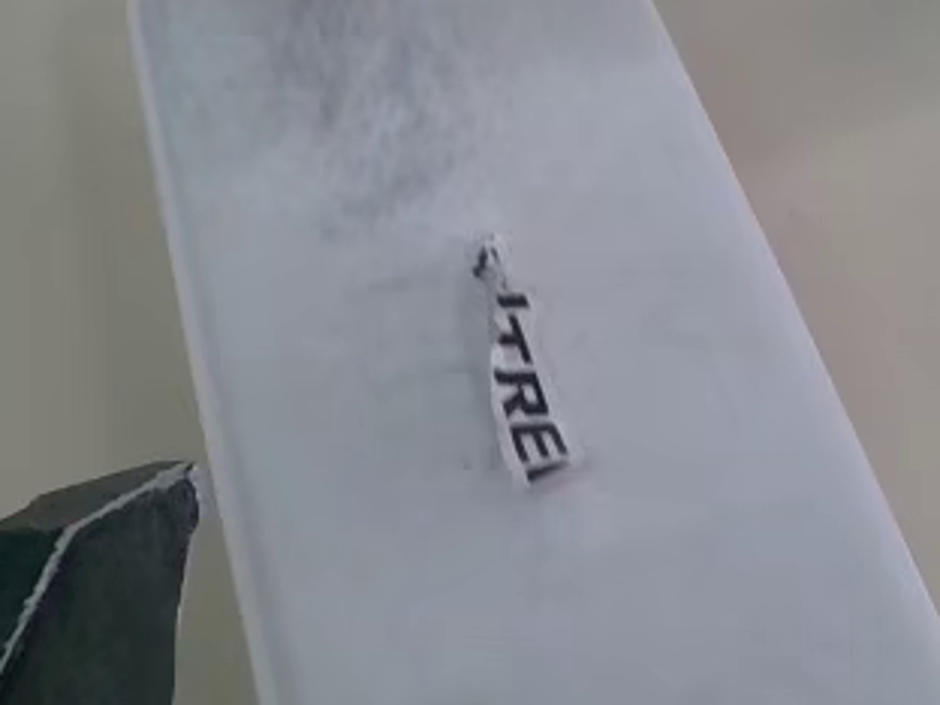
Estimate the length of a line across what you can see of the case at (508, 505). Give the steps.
True size ≈ 9.7 cm
Opposite edges: (234, 566), (852, 430)
Size in pixels = √((852 - 234)² + (566 - 430)²) = 633 px
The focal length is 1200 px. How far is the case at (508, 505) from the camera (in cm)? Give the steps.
Distance from the camera = focal length × true size / size in pixels = 1200 × 9.7 / 633 = 18.4 cm
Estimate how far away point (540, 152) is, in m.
0.21
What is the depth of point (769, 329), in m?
0.20
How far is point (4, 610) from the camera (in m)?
0.07
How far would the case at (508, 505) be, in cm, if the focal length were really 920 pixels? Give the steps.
Distance from the camera = focal length × true size / size in pixels = 920 × 9.7 / 633 = 14.1 cm
